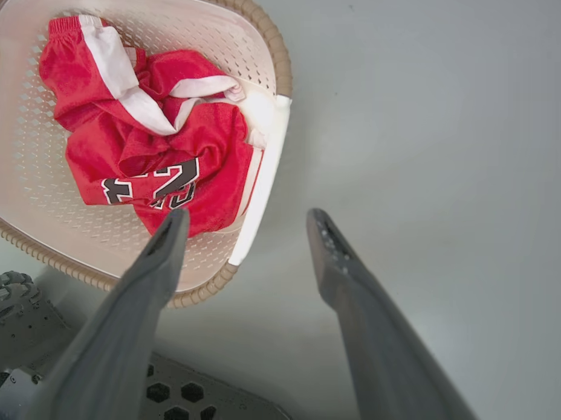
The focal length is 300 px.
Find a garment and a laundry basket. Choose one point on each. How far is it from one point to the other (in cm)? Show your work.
Garment: pixel (160, 153), depth ~ 32.4 cm
Laundry basket: pixel (87, 239), depth ~ 32.2 cm
Offset across the image ~ 12.2 cm
Depth offset = 32.4 - 32.2 = 0.2 cm
Total distance = sqrt(offset across the image**2 + depth offset**2) = sqrt(12.2**2 + 0.2**2) = 12.2 cm
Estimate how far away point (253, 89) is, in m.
0.312
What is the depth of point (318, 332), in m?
0.341
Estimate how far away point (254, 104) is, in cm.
31.8
